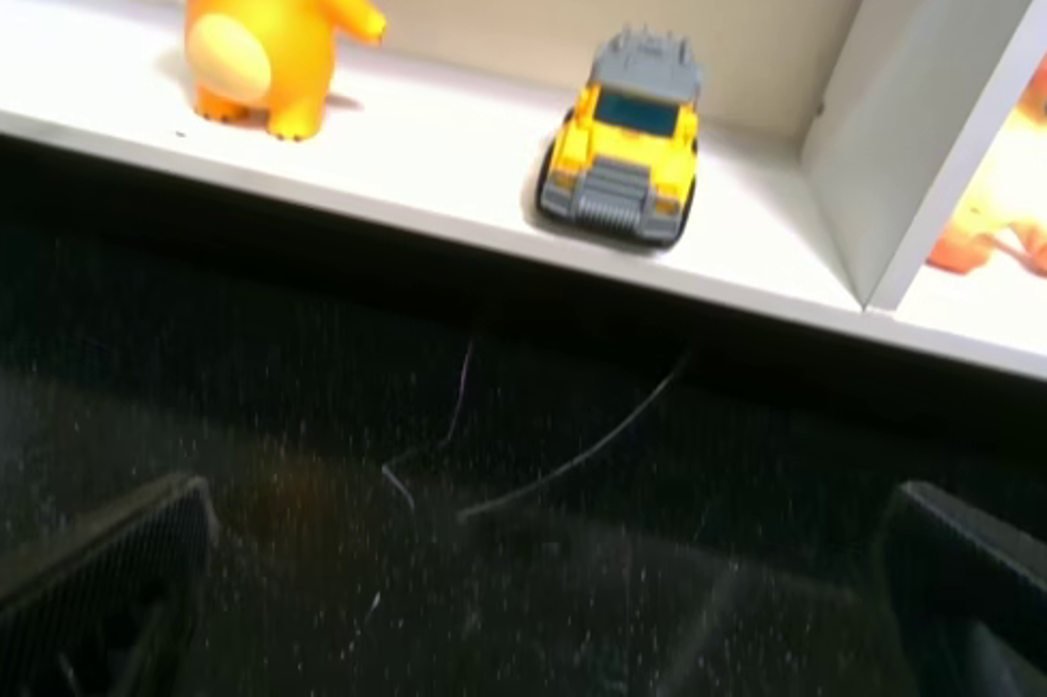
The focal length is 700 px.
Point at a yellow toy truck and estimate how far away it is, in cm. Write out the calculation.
Pixel: (616, 183)
Edge pixels: (567, 116), (696, 150)
Size in the image = sqrt((696 - 567)**2 + (150 - 116)**2) = 133 px
Physical size ~ 5.3 cm
Distance from the camera = focal length * physical size / size in the image = 700 * 5.3 / 133 = 27.9 cm
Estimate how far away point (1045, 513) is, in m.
0.34
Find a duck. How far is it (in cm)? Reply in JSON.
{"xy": [1007, 202], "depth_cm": 32.5}
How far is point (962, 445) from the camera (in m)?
0.37
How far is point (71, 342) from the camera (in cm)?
33.1
